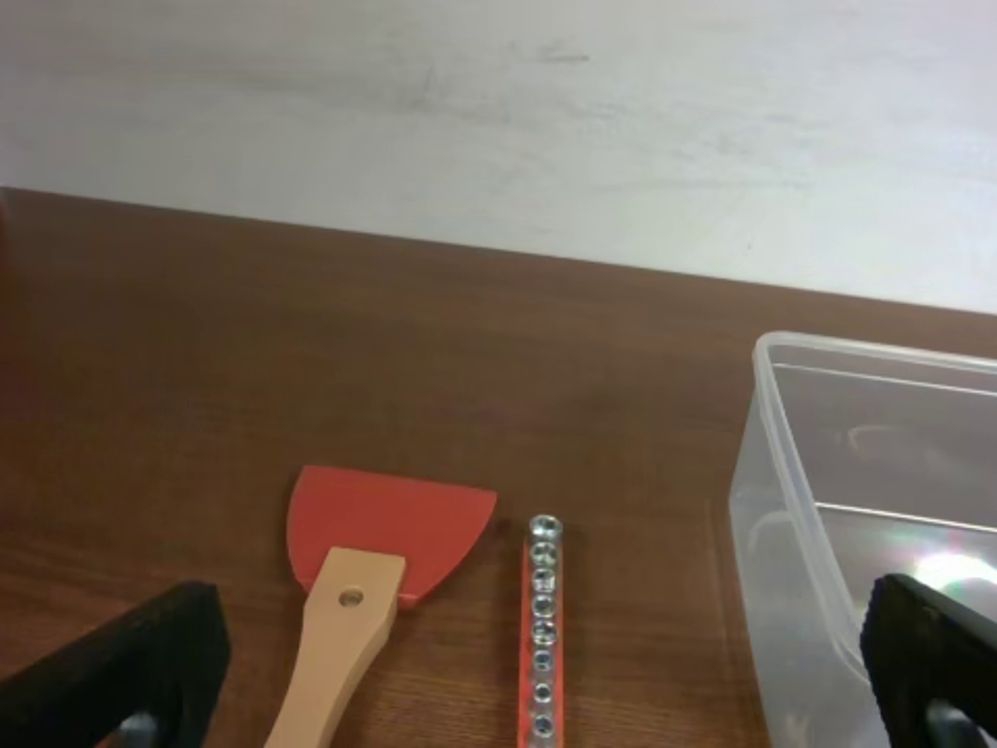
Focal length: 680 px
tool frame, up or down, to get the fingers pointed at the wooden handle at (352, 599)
Down.
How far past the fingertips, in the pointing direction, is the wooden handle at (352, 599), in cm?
Roughly 13.7 cm.
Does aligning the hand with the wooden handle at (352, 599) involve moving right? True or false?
False.
